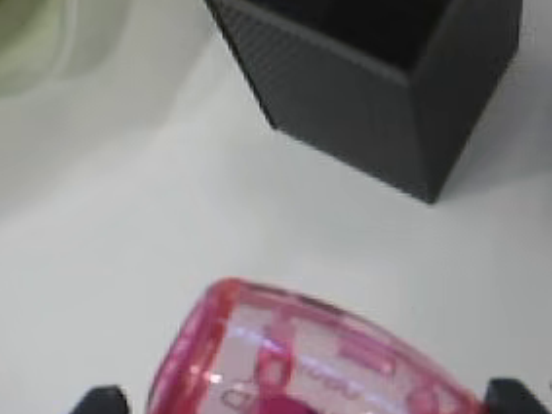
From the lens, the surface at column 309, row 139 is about 351 mm away.
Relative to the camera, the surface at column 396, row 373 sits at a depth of 105 mm.
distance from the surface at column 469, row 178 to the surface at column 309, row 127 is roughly 62 mm
